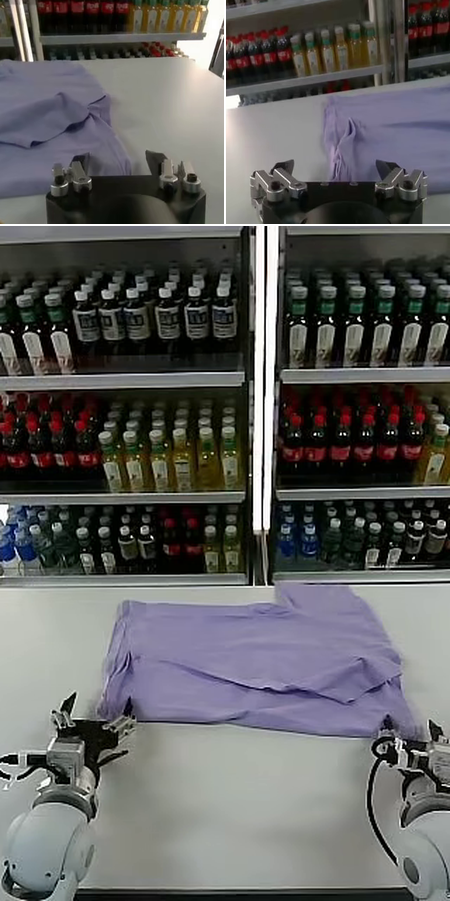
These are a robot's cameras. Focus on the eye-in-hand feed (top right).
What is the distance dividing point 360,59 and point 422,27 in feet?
1.04

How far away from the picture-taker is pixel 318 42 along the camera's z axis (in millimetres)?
992

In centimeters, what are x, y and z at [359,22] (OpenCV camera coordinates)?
(11.0, -46.3, 105.0)

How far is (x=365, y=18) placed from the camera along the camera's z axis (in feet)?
3.95

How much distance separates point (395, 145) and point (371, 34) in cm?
79.9

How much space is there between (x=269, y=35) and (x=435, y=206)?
998mm

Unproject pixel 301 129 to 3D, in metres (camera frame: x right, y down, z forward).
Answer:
(-0.066, 0.031, 0.352)

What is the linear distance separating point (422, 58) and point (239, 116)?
0.88m

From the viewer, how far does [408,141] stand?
0.29m

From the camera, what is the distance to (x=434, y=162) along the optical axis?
0.24 m

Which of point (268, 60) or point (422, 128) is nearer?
point (422, 128)

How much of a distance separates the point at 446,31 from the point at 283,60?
790 mm

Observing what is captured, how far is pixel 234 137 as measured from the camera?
35.5 centimetres

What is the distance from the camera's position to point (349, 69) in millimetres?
1001

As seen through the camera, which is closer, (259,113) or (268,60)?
(259,113)

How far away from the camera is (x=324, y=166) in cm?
25.7

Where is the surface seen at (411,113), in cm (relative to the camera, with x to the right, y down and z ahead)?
(12.6, 0.3, 35.1)

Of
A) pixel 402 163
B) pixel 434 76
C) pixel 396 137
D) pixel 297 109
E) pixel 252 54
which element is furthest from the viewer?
pixel 434 76

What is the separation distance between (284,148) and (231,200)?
0.10m

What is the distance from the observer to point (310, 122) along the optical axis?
0.37 metres

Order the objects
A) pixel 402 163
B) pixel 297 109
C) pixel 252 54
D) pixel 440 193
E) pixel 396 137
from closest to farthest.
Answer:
pixel 440 193 → pixel 402 163 → pixel 396 137 → pixel 297 109 → pixel 252 54

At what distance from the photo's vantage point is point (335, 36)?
3.227ft

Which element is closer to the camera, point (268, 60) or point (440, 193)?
point (440, 193)
